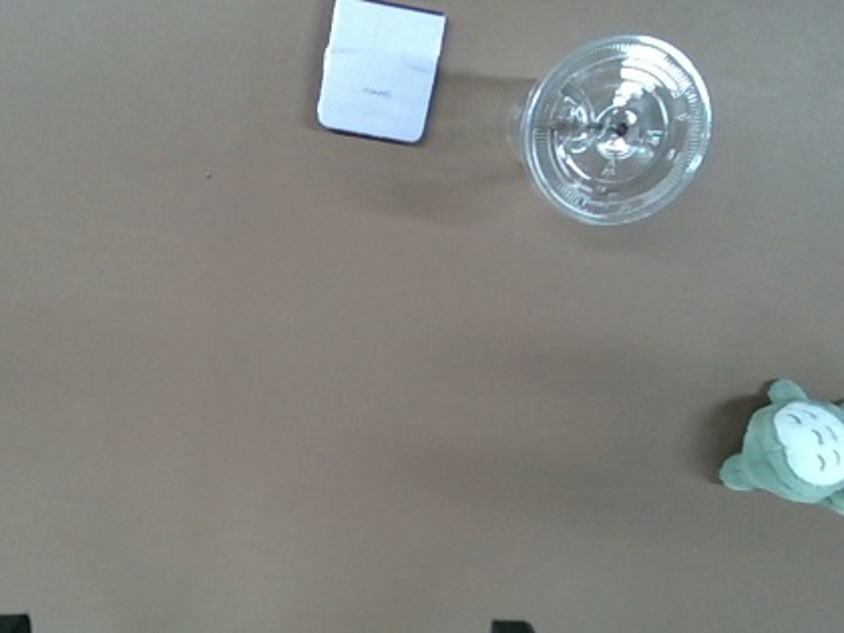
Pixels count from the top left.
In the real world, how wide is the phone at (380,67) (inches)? 3.0 inches
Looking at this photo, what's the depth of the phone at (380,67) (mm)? 526 millimeters
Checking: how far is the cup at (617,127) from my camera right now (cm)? 41.3 centimeters
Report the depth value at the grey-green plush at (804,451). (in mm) 551 millimeters
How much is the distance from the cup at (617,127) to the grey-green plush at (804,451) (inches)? 11.8 inches
